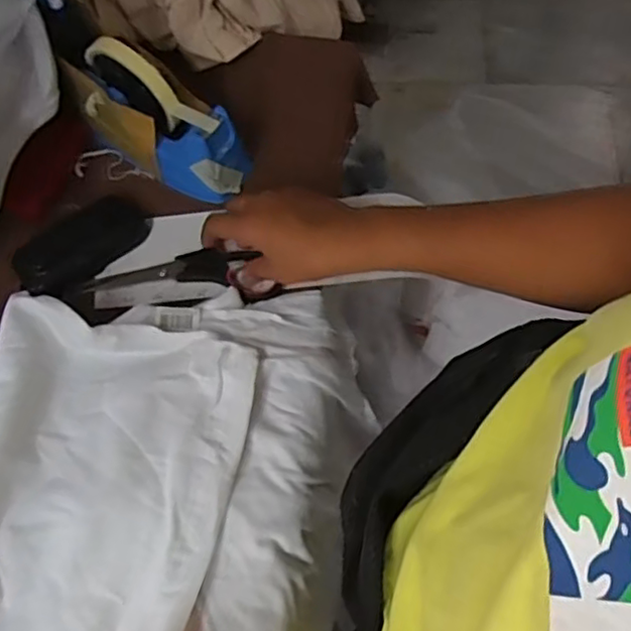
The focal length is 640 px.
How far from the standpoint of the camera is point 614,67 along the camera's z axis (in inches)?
61.73

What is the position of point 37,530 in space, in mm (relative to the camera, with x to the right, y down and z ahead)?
(-178, 138, 410)

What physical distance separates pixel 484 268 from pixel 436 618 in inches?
8.63

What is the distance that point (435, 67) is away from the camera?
158.7 centimetres

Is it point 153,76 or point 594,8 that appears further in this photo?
point 594,8

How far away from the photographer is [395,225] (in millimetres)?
436

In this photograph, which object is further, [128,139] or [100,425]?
[128,139]

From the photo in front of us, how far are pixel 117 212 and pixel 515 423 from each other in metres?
0.377

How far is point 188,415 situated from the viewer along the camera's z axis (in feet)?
1.470

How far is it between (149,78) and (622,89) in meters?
1.425

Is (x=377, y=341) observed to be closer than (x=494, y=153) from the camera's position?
Yes

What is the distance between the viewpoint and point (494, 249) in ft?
1.369

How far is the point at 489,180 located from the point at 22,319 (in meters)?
0.837

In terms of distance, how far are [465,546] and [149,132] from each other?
0.392 meters

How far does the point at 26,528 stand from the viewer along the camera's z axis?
1.342 ft

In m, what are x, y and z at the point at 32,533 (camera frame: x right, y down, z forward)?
(-0.181, 0.140, 0.409)

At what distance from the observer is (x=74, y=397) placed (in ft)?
1.489

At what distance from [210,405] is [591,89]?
1453 millimetres

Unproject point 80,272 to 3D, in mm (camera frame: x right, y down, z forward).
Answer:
(-194, -35, 526)

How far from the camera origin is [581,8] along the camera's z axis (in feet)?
5.183

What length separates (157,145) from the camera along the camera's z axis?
0.528m

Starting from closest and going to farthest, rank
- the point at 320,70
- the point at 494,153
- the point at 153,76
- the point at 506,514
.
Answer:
the point at 506,514 < the point at 153,76 < the point at 320,70 < the point at 494,153

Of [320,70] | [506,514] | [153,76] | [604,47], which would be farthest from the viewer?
[604,47]
